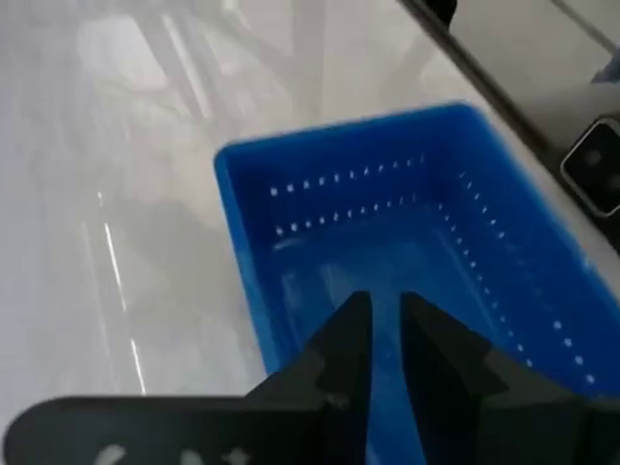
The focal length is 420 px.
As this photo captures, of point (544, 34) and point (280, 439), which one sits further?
point (544, 34)

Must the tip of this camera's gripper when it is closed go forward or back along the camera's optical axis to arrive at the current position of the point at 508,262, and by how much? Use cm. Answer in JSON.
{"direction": "forward", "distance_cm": 8.6}

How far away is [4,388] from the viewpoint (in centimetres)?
19.5

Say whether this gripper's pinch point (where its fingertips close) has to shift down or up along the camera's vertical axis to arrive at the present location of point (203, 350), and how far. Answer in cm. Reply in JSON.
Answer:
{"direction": "down", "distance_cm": 3.6}

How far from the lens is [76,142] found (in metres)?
0.279

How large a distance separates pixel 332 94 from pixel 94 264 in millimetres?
195

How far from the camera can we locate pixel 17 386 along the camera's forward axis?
0.639 ft

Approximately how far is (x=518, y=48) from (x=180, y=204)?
1521 mm

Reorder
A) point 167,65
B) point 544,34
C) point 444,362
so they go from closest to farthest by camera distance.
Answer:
point 444,362, point 167,65, point 544,34

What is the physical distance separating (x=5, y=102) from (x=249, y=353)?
0.244m

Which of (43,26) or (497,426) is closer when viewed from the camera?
(497,426)

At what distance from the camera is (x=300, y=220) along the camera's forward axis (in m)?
0.220

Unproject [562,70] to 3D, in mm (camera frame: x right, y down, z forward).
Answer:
(846, -544, 1324)

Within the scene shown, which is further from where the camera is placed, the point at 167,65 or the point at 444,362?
the point at 167,65

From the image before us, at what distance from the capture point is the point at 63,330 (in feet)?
0.692

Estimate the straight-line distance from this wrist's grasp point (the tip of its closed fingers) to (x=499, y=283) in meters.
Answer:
0.120

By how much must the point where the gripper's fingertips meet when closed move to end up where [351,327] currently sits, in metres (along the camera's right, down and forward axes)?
(-0.012, -0.002, -0.027)

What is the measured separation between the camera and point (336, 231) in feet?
0.755

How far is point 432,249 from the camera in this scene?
227 millimetres

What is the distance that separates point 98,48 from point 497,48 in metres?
1.412

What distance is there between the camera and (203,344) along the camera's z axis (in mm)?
205

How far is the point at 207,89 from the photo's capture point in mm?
313

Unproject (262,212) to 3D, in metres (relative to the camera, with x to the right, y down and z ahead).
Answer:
(-0.023, -0.010, 0.210)

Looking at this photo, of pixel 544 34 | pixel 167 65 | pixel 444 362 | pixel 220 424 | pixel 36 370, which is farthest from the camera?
pixel 544 34

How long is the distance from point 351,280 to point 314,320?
0.029m

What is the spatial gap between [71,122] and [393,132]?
0.711 feet

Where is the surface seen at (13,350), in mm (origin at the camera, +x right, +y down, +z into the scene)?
(-136, 55, 204)
